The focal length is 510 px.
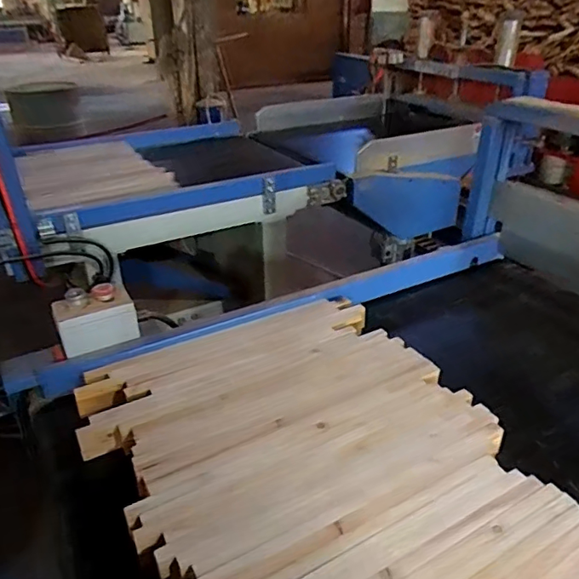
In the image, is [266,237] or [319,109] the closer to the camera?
[266,237]

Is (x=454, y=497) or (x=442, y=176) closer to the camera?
(x=454, y=497)

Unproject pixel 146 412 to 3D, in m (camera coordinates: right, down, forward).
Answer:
(-0.216, 0.185, 0.774)

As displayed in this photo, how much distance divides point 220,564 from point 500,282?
2.909 feet

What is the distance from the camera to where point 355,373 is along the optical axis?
846 millimetres

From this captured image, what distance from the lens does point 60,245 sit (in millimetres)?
1427

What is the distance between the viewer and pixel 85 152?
6.467ft

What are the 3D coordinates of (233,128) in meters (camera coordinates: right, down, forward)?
(-0.247, -0.712, 2.277)

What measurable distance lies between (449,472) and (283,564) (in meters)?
0.25

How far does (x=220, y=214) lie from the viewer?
1651 mm

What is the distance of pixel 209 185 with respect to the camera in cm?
162.5

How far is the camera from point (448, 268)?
3.998 ft

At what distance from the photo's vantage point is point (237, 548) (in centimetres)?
58.4

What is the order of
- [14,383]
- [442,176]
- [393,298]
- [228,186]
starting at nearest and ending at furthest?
[14,383]
[393,298]
[228,186]
[442,176]

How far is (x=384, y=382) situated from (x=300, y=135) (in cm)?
201.2

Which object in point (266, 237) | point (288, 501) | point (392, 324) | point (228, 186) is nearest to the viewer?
point (288, 501)

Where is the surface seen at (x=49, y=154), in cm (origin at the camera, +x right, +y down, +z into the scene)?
(-89.4, -50.4, 191.6)

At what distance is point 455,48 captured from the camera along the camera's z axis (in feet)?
8.05

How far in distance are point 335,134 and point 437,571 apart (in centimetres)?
235.3

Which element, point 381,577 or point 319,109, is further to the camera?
point 319,109

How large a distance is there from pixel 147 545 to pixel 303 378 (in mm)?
339

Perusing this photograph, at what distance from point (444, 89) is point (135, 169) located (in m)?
1.67

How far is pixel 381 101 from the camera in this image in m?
2.76
